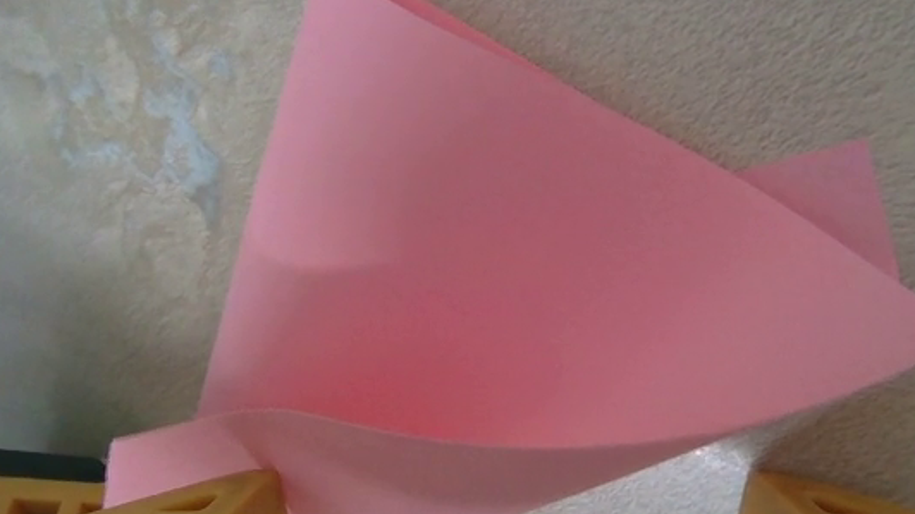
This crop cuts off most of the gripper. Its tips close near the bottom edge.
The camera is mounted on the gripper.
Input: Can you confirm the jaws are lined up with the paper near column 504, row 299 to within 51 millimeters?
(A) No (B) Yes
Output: B
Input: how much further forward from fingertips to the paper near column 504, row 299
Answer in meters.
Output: 0.013 meters.
